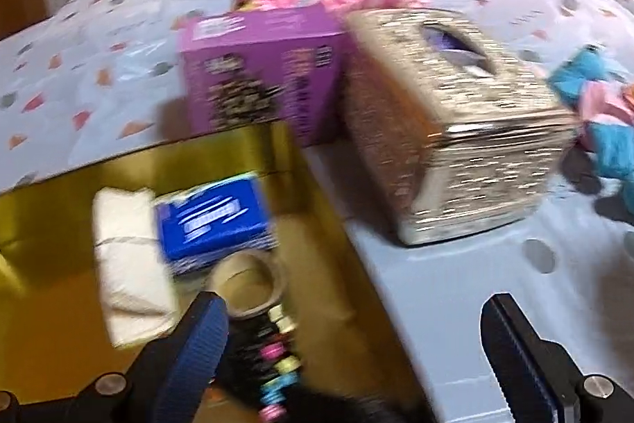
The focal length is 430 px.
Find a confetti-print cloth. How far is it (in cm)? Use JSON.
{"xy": [80, 88], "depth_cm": 41.4}
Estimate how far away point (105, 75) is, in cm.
42.3
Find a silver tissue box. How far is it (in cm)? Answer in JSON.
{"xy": [458, 129], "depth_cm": 22.3}
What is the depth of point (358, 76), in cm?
29.7
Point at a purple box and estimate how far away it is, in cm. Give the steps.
Position in the image: (270, 63)
Edge pixels: (187, 87), (341, 71)
Size in pixels = √((341 - 187)² + (87 - 71)²) = 155 px
Real size ≈ 11.5 cm
Distance = focal length · real size / size in pixels = 430 · 11.5 / 155 = 31.9 cm
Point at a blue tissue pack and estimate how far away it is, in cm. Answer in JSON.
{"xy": [204, 224], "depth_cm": 25.4}
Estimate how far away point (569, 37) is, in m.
0.56
